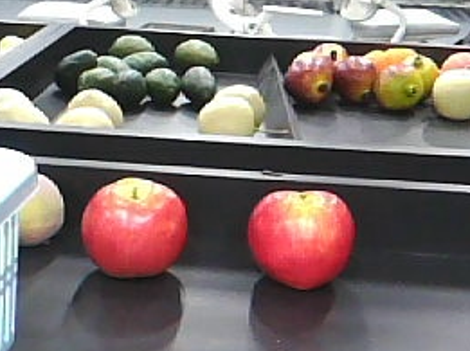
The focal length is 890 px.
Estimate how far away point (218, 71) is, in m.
1.686
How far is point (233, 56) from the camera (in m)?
1.674
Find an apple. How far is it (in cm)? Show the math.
Position in the image: (132, 227)
Opposite edges: (81, 227), (186, 227)
Size in pixels = 186 - 81 = 105 px
True size ≈ 9.6 cm
Depth = focal length · true size / size in pixels = 890 · 9.6 / 105 = 81.4 cm
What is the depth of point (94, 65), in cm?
145.0
